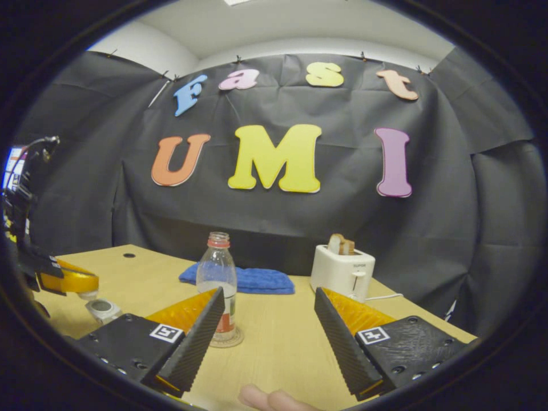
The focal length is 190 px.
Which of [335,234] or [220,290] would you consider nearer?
[220,290]

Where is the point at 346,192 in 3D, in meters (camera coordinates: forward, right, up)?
(0.626, 0.264, 0.056)

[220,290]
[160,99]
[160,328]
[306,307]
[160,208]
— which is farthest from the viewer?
[160,99]

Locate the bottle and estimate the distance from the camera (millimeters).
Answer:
(217, 279), 241 millimeters

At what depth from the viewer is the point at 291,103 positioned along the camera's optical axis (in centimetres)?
74.1

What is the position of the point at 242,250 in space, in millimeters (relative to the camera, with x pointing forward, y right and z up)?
(708, -127, -207)

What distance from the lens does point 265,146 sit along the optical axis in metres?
0.727

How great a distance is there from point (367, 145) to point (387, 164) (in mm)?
115

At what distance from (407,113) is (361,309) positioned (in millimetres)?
896

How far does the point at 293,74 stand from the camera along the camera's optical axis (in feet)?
2.512

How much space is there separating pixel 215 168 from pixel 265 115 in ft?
1.168

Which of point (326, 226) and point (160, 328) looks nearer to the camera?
point (160, 328)

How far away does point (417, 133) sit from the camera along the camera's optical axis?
1.733ft

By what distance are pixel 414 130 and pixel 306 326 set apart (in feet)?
2.856

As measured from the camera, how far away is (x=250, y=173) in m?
0.728

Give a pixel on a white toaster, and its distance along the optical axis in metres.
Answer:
(342, 270), 0.407 metres

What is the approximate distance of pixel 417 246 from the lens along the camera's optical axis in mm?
529

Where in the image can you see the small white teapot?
(102, 309)

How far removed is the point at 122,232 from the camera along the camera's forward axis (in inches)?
33.45

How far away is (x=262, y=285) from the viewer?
521 millimetres
